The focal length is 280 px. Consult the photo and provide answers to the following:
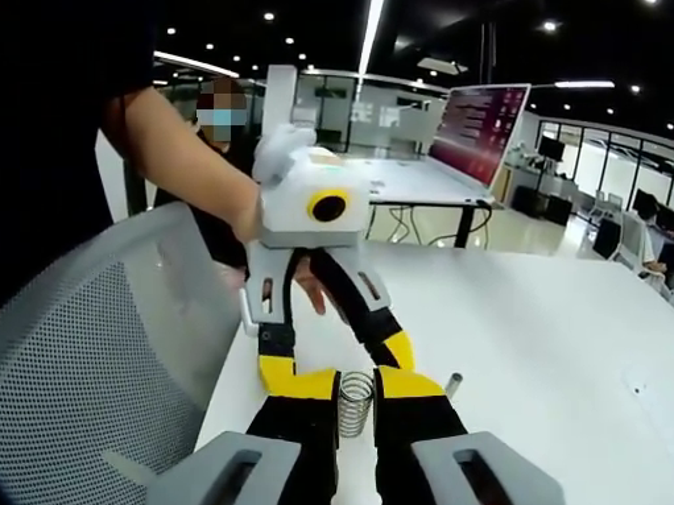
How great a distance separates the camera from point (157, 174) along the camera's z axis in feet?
0.844

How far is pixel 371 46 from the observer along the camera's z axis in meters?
4.077

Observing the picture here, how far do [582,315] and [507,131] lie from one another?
395 mm

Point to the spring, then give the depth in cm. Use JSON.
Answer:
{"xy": [354, 401], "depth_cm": 11.2}

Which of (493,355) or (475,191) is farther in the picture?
(475,191)

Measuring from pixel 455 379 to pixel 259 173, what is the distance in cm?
23.4

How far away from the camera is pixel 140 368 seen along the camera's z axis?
0.618ft

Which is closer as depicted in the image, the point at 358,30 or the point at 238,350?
the point at 238,350

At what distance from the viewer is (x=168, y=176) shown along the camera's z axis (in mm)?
256

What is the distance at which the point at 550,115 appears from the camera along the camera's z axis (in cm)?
430.1

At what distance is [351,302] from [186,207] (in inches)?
9.07

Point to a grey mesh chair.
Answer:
(60, 371)

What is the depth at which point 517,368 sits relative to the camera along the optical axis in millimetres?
290

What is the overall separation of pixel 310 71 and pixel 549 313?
613.1 centimetres

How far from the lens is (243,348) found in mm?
306

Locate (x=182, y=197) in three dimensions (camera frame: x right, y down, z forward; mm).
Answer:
(-169, -60, 269)

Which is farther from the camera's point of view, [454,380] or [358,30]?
[358,30]

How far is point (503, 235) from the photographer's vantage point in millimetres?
3059

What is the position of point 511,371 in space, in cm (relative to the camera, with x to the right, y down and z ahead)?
(22.4, 15.6, 28.8)
